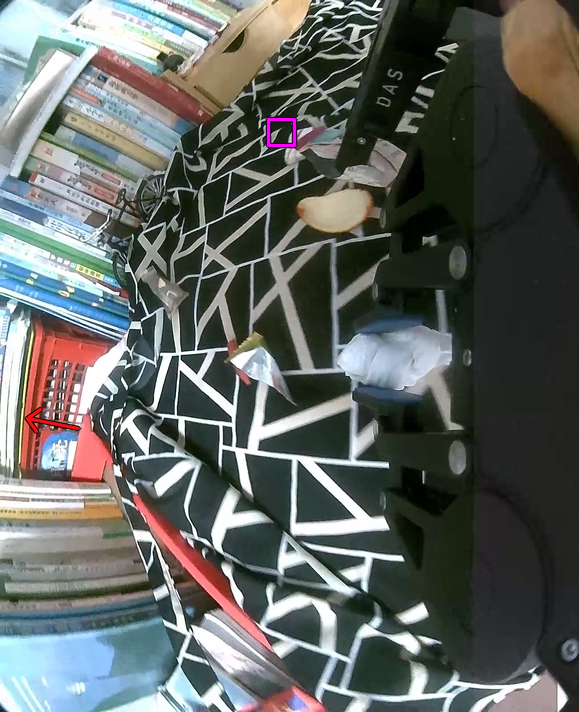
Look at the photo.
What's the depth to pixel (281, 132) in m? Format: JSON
{"value_m": 0.326}
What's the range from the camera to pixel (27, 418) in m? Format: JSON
{"value_m": 0.329}
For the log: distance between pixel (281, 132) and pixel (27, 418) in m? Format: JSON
{"value_m": 0.472}
